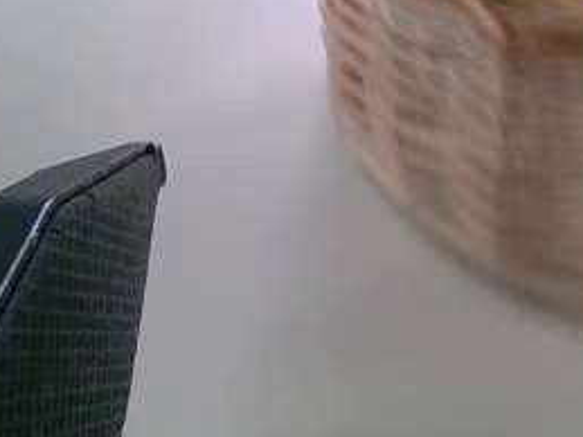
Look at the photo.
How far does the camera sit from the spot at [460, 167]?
Its depth is about 8.9 inches.

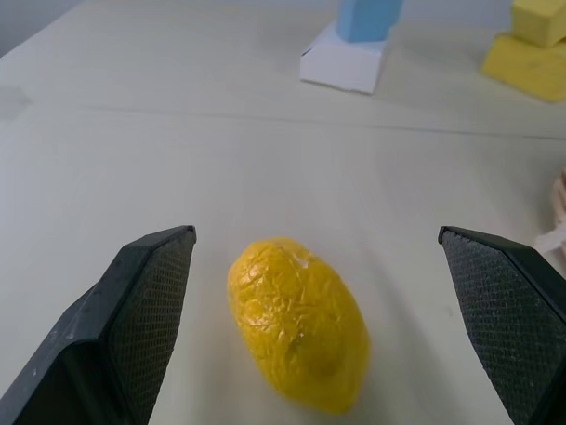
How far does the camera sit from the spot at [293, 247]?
Its depth is about 6.1 inches.

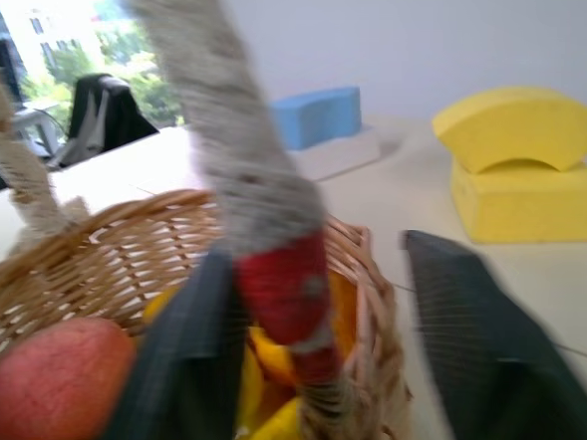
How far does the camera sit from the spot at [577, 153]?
Its depth is about 11.5 inches.

